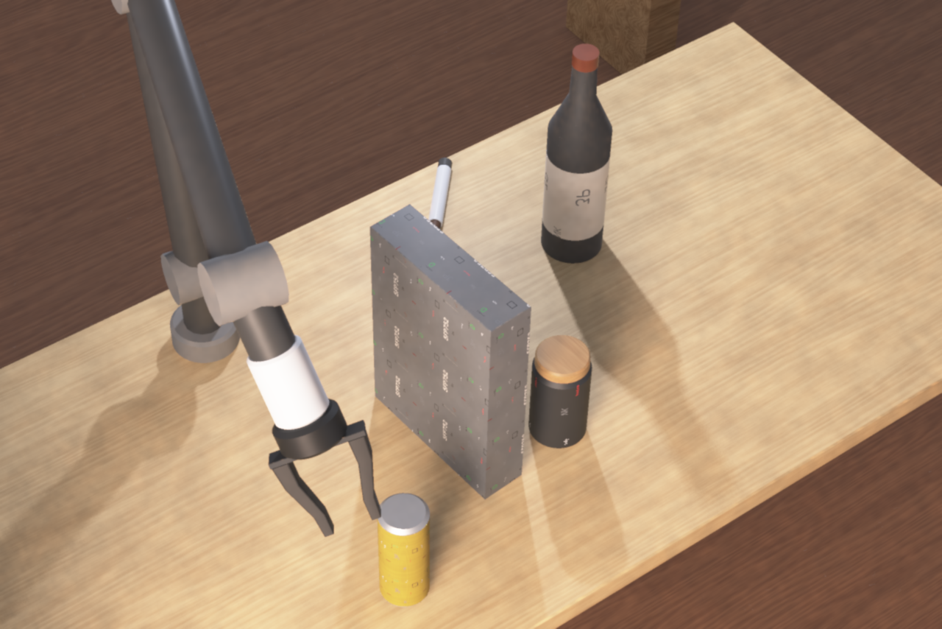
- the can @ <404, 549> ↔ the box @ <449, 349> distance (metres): 0.2
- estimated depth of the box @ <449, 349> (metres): 2.0
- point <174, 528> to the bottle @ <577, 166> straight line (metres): 0.6
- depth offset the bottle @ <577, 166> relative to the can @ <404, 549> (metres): 0.3
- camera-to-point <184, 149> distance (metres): 1.8
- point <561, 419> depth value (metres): 2.1
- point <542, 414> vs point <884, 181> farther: point <884, 181>
